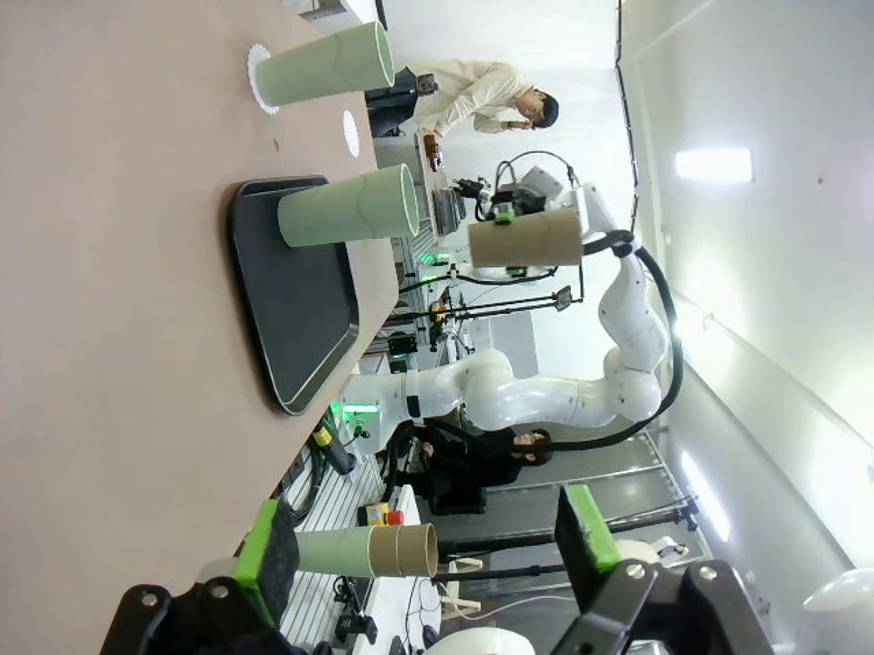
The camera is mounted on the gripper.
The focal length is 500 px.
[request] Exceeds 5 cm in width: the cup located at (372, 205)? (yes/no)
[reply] yes
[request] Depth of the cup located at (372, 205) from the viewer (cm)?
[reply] 53.6 cm, roughly.
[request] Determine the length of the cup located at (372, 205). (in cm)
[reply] Approximately 17.1 cm.
